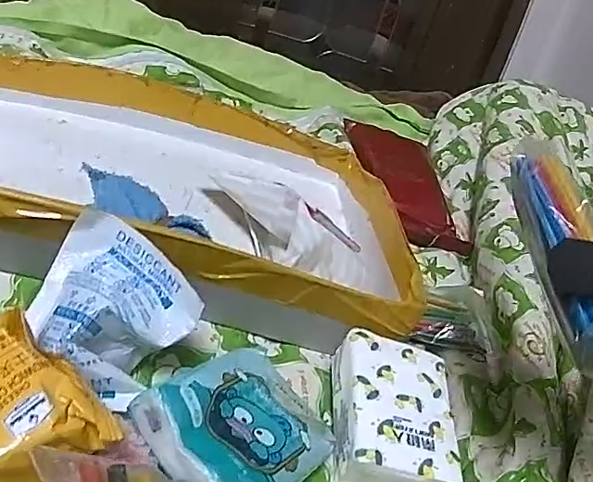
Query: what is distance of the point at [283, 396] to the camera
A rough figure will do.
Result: 214 millimetres.
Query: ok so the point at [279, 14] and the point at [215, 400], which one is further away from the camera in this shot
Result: The point at [279, 14].
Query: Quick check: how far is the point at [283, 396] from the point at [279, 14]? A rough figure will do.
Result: 1047 millimetres.
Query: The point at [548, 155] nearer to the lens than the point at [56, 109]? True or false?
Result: True.
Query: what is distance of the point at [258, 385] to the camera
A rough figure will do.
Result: 207 millimetres.
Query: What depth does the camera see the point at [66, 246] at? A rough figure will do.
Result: 215 millimetres.
